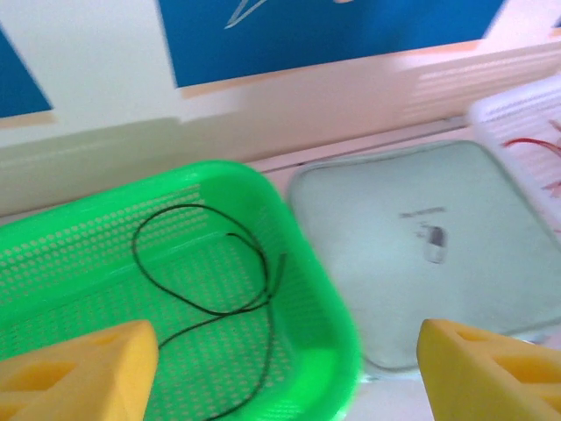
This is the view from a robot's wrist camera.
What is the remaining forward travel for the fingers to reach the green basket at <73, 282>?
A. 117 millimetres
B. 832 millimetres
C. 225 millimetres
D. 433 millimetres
C
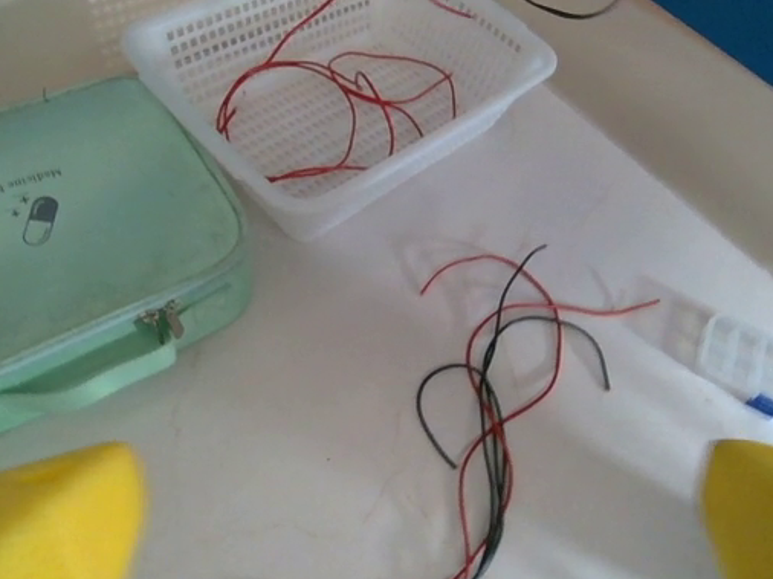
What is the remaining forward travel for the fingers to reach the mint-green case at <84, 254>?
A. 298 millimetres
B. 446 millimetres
A
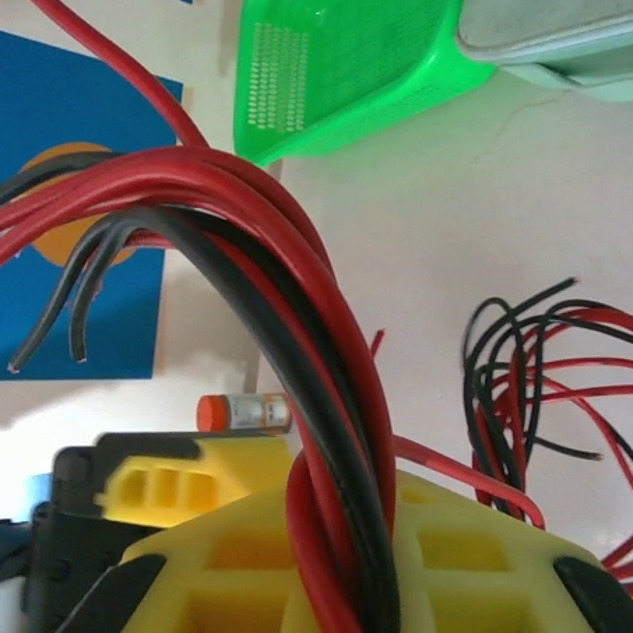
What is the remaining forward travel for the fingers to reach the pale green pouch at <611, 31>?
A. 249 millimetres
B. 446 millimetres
A
